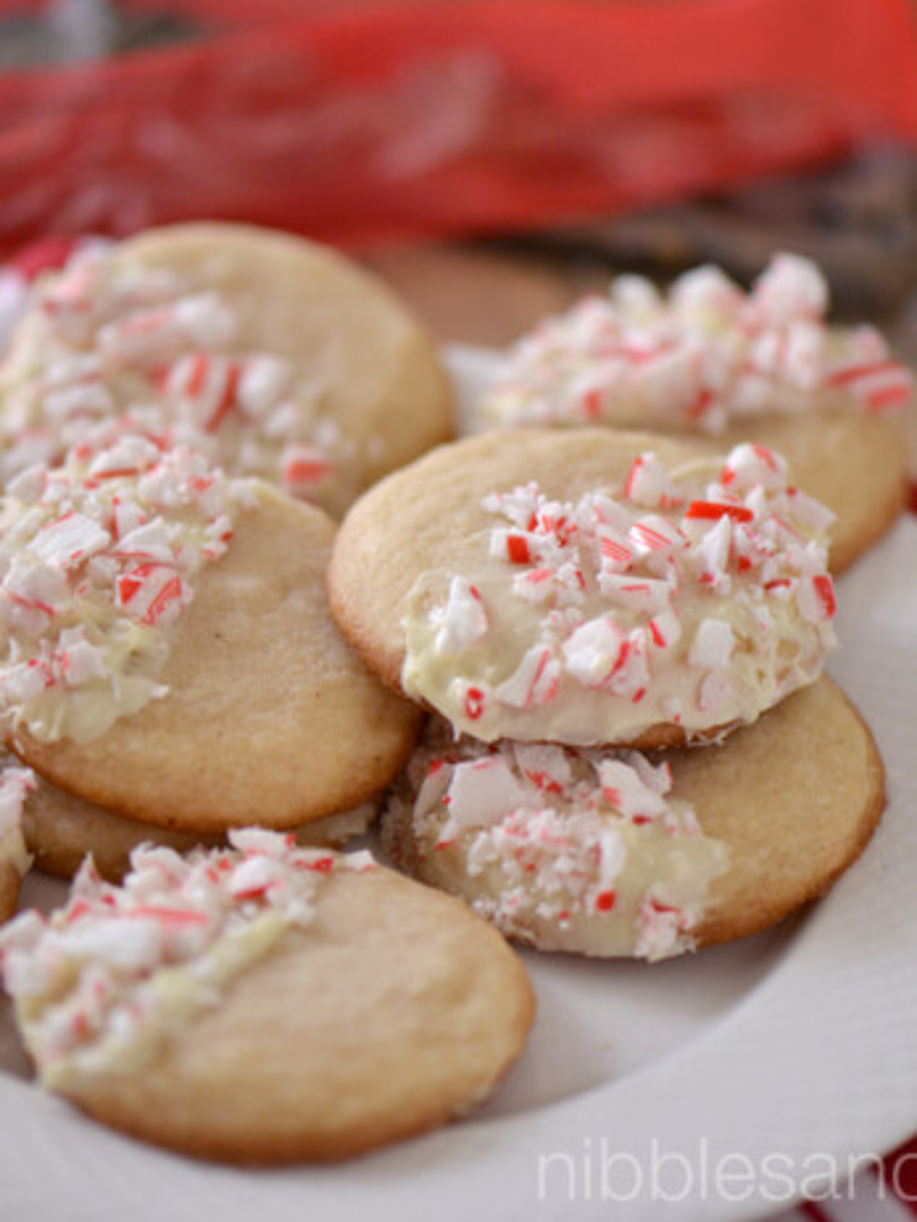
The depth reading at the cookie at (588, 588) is 277 millimetres.
